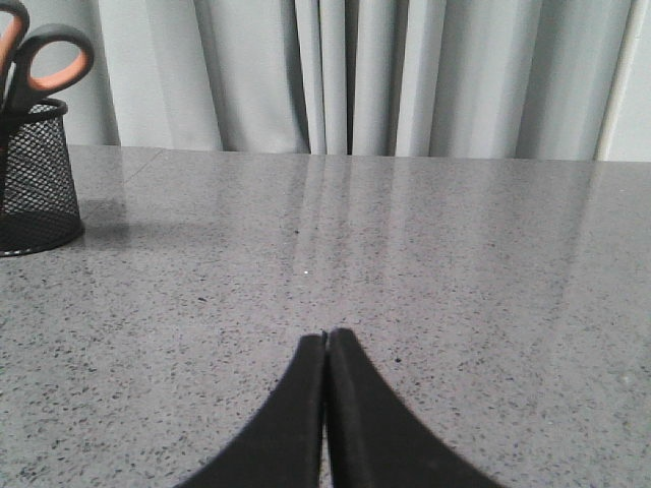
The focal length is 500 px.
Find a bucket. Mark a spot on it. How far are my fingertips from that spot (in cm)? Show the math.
Where the fingertips would meet: pixel (332, 368), depth ~ 11.7 cm
Bucket: pixel (35, 178), depth ~ 34.7 cm
Ahead = object depth - fingertip depth = 34.7 - 11.7 = 23.0 cm
Right of the fingertips ~ -20.4 cm
Down from the fingertips ~ -7.0 cm
Total distance = sqrt(ahead**2 + right**2 + down**2) = sqrt(23.0**2 + (-20.4)**2 + (-7.0)**2) = 31.5 cm
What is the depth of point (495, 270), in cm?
36.1
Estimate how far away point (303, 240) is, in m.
0.397
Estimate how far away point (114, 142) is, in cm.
66.8
